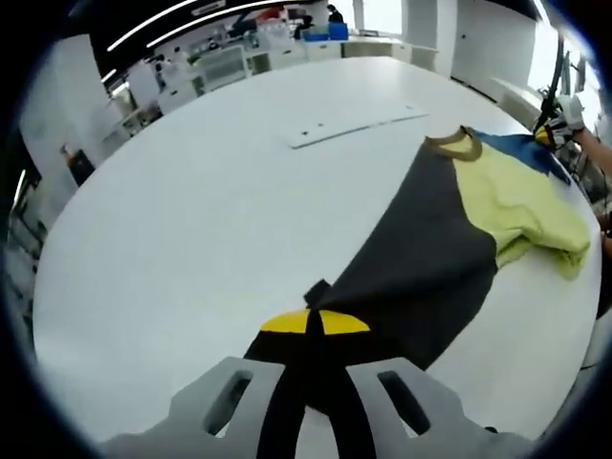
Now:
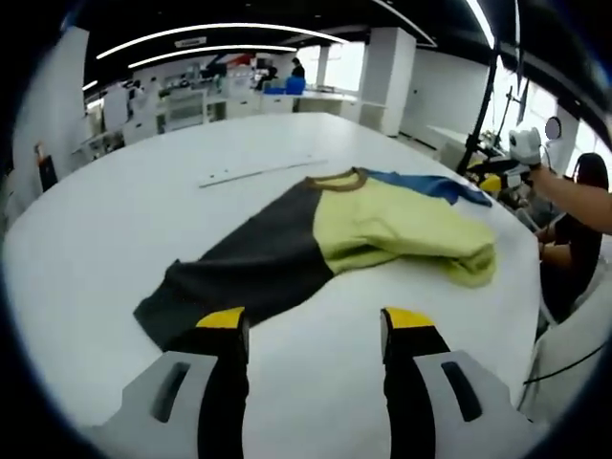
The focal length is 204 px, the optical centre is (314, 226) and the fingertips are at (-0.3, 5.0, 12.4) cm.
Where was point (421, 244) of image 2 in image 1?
[554, 236]
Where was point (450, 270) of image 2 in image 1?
[560, 261]
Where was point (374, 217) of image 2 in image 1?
[521, 203]
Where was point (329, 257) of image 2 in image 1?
[498, 253]
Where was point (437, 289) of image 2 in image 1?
[554, 282]
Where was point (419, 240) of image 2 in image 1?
[553, 233]
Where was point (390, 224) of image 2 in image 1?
[532, 211]
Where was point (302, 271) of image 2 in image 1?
[476, 273]
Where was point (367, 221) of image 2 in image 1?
[515, 207]
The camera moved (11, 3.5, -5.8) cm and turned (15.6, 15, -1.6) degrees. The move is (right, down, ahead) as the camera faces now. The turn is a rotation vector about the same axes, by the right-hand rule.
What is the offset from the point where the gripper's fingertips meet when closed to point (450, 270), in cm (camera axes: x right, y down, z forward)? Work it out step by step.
Same point in image 1: (560, 261)
Lens distortion: too large to triangulate
Estimated depth ≈ 22.6 cm
Right of the camera ≈ 18.3 cm
Down from the camera ≈ 5.8 cm
Offset = (right, down, depth) - fingertips = (18.3, 5.8, 22.6) - (-0.3, 5.0, 12.4) = (18.6, 0.8, 10.2) cm
Between the fingers? no
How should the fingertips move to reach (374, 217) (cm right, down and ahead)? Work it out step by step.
Same point in image 1: (521, 203)
Lens distortion: too large to triangulate
Estimated depth ≈ 26.0 cm
Right of the camera ≈ 7.9 cm
Down from the camera ≈ -1.2 cm
Offset = (right, down, depth) - fingertips = (7.9, -1.2, 26.0) - (-0.3, 5.0, 12.4) = (8.2, -6.2, 13.6) cm
Between the fingers? no
